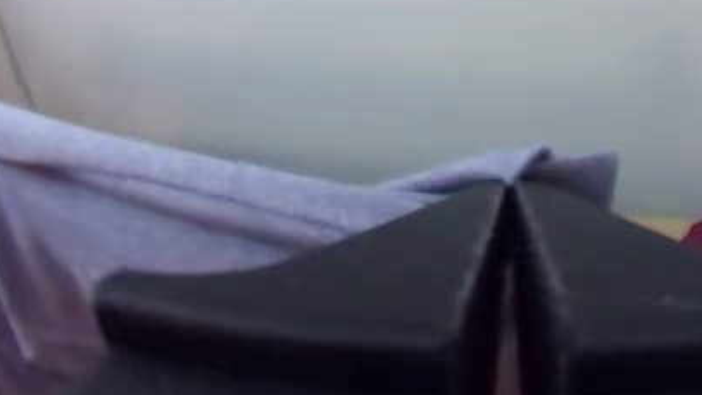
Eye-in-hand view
Is the separation between the spot at (219,109) and the camera under 0.5 m? -> No
How far off is the spot at (459,137) from whoever took this picture? -> 0.822 m
Based on this photo, what's the distance between the spot at (219,109) and the spot at (506,19)? -> 0.517 m
How much distance separates the camera from the spot at (173,130)? -> 1.072 m
delta depth the spot at (390,171) vs the spot at (506,19)? -> 0.240 m
How far is the spot at (254,351) from me, looking through this camera? -> 0.045 m
What distance is the spot at (278,95) from the camera at? -> 0.906 m
